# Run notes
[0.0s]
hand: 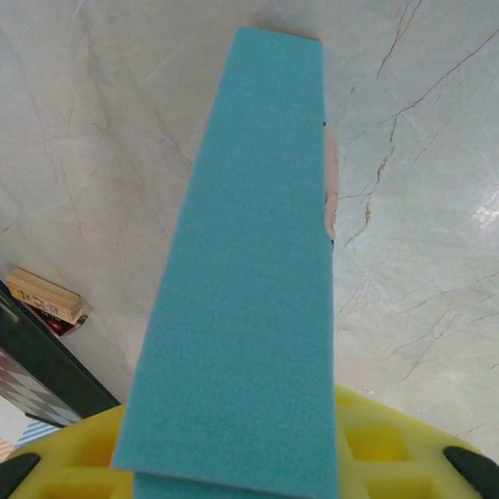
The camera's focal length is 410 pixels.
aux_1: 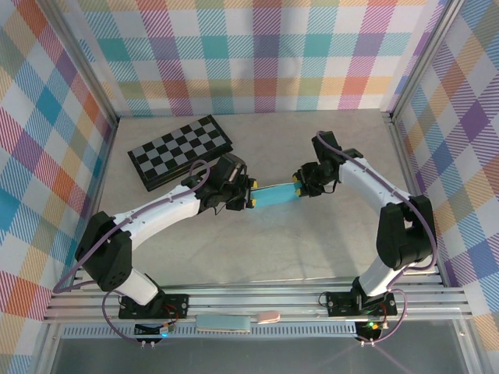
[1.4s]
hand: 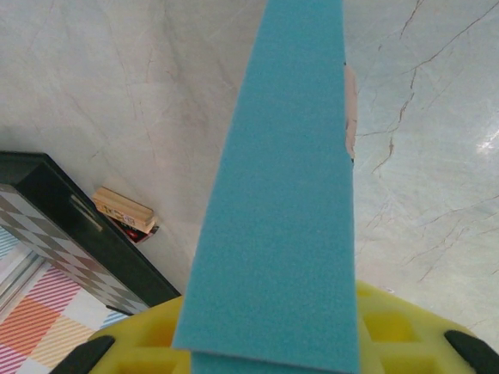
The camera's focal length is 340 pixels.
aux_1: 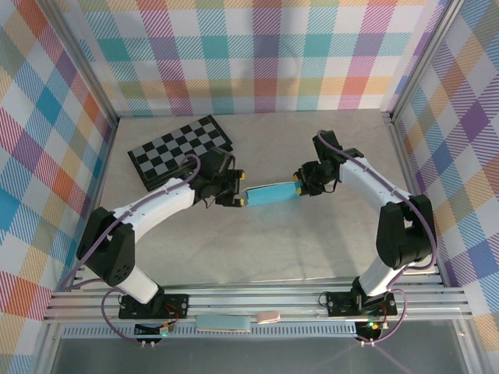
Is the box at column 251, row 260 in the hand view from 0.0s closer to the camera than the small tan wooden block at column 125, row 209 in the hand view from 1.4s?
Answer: Yes
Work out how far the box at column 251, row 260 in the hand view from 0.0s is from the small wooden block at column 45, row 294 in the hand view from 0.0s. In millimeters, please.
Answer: Roughly 303 mm
